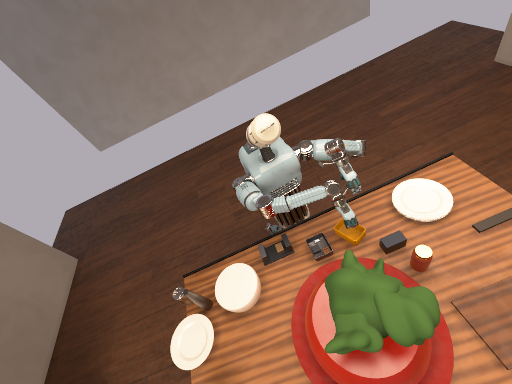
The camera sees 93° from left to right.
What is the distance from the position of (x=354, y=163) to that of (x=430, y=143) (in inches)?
30.74

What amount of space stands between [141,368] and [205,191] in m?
2.002

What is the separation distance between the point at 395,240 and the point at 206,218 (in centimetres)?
229.6

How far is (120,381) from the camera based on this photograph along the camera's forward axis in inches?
85.19

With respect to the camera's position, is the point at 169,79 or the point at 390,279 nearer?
the point at 390,279

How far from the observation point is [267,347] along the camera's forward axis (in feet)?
3.574

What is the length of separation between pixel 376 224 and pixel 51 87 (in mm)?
5666

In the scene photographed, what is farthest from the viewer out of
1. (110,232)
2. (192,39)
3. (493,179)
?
(192,39)

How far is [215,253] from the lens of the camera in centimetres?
266.6

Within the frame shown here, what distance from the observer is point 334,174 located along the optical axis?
2779 mm

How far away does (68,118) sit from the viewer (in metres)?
4.777

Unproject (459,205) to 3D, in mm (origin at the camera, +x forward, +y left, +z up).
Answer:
(1185, -987, -65)

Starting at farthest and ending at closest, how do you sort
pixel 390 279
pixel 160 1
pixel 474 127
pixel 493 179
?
pixel 160 1 → pixel 474 127 → pixel 493 179 → pixel 390 279

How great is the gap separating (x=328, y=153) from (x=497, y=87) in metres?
3.086

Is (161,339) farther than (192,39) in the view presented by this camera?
No

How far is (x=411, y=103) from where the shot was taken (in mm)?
3058

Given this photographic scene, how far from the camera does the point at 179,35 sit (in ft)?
14.315

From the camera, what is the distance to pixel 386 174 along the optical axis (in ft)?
8.352

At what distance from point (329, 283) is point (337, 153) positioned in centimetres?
56.4

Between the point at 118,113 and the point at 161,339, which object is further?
the point at 118,113

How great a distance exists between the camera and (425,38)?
3831 millimetres

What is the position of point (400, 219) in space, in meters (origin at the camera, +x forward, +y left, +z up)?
(1.240, -0.734, -0.140)

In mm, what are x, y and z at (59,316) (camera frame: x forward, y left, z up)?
(2819, 2268, -1437)
